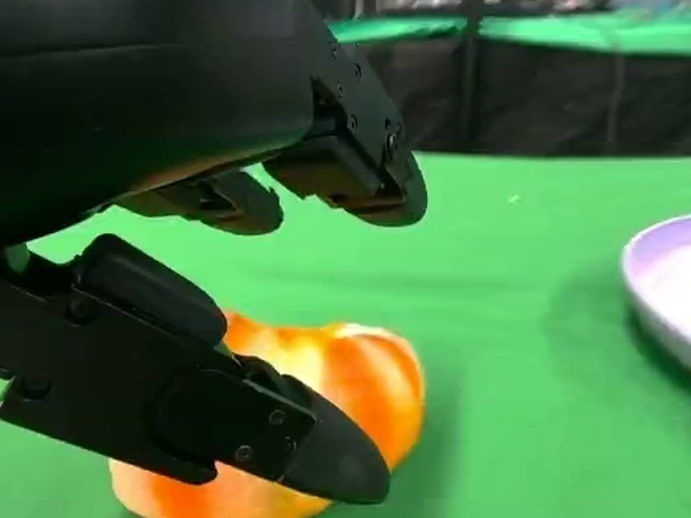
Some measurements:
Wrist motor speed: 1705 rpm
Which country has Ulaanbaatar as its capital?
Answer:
Ulaanbaatar is the capital of Mongolia.
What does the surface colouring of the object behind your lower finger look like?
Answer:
It has blotchy orange patches mixed with paler, cream-coloured areas.
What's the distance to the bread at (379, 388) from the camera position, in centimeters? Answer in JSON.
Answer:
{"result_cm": 14.9}
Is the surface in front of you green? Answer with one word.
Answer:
Yes
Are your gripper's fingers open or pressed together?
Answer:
Open
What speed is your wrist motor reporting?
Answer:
1705 rpm
